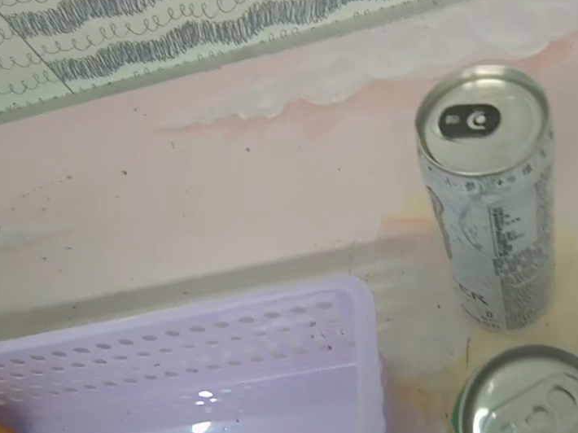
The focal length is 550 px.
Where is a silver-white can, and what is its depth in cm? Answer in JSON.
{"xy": [485, 130], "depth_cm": 21.8}
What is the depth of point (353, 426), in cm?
31.6
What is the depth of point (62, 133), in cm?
55.4
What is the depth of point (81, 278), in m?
0.442
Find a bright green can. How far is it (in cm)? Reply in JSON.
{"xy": [545, 422], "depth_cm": 18.6}
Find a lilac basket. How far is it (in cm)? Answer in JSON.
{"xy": [203, 418], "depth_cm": 34.6}
